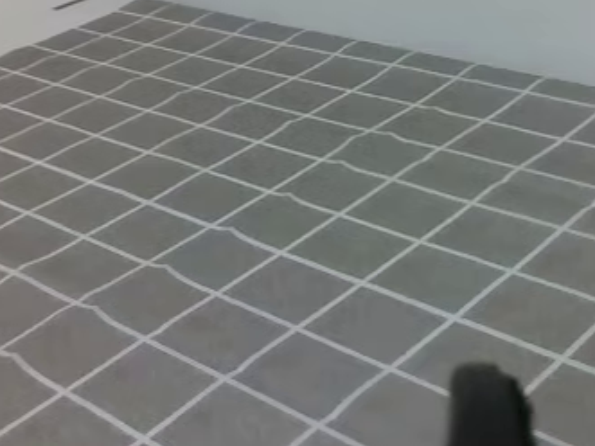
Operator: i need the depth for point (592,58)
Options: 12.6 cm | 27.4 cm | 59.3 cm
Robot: 59.3 cm
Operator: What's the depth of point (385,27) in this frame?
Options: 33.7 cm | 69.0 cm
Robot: 69.0 cm
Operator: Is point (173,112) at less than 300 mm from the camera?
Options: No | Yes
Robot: No
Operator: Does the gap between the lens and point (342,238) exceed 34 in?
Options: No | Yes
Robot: No
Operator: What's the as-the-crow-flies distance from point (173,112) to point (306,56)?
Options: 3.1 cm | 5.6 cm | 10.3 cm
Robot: 10.3 cm
